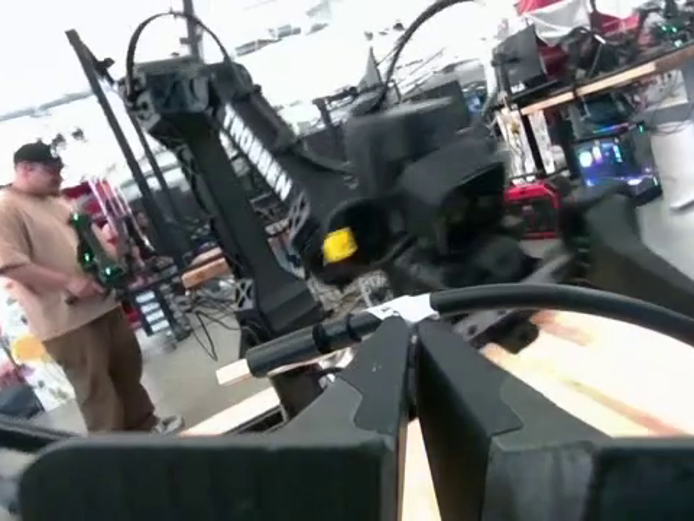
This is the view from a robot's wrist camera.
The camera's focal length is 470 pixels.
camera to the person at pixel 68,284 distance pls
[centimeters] From where the picture was taken, the person at pixel 68,284 is about 217.7 centimeters away.
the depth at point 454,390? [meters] The distance between the lens and point 454,390 is 0.071 meters.
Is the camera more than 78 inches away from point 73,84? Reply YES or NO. YES
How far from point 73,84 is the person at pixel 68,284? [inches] Measured in 3D, the distance from the person at pixel 68,284 to point 73,84 is 103.5 inches.
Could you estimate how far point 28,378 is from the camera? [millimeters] The distance from the camera to point 28,378 is 3482 millimeters.
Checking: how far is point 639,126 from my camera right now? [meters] From where the picture was taken, point 639,126 is about 2.918 meters away.
